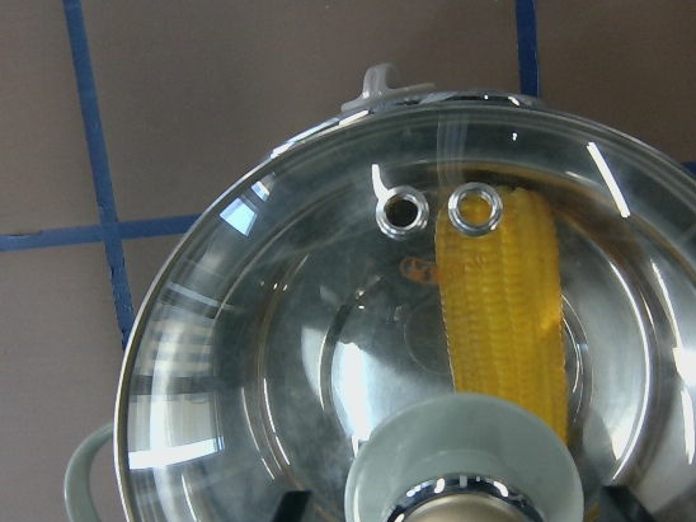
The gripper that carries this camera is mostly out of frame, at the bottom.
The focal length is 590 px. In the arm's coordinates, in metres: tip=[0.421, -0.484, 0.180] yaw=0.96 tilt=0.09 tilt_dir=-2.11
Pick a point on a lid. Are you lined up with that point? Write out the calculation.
Lid: pixel (274, 330)
Where the gripper would land: (453, 510)
Gap right in the picture ≈ -0.076 m
Gap up in the picture ≈ 0.036 m
Picture right, in the arm's axes = (cos(yaw), sin(yaw)) = (cos(0.96), sin(0.96)) = (0.574, 0.819)
Picture up, in the arm's axes = (-sin(yaw), cos(yaw)) = (-0.819, 0.574)
Move = gap right × picture right + gap up × picture up = -0.076 × (0.574, 0.819) + 0.036 × (-0.819, 0.574) = (-0.073, -0.042) m
Target = tip + move = (0.421, -0.484) + (-0.073, -0.042) = (0.348, -0.526) m
Length of the move = √((-0.073)² + (-0.042)²) = 0.084 m
Lined up (within 0.02 m)? 0.084 ≥ 0.02, so no
